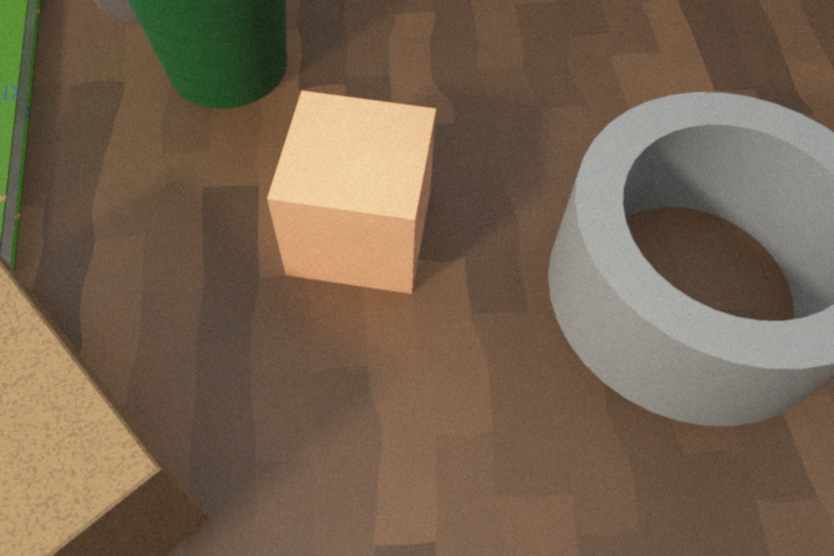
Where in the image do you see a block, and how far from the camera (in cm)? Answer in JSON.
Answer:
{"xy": [354, 190], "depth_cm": 23.7}

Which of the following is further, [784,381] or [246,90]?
[246,90]

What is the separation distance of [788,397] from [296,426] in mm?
157

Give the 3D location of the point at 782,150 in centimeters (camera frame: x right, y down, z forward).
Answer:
(12.6, -4.4, 25.5)

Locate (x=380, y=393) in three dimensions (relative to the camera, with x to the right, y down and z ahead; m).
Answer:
(-0.012, 0.040, 0.253)

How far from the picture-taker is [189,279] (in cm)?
27.3

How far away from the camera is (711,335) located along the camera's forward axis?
21.3cm

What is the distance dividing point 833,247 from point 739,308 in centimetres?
3.8

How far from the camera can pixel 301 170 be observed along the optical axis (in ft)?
0.789

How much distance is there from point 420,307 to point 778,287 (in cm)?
13.5

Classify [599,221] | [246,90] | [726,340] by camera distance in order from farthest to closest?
[246,90]
[599,221]
[726,340]

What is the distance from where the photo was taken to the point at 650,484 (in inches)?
9.42

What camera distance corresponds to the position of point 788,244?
10.83 inches

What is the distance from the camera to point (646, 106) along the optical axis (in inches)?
10.17

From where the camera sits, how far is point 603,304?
0.230 m

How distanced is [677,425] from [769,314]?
6.0 centimetres

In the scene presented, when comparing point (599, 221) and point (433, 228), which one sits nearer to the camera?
point (599, 221)

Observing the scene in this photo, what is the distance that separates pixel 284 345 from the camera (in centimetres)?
26.1
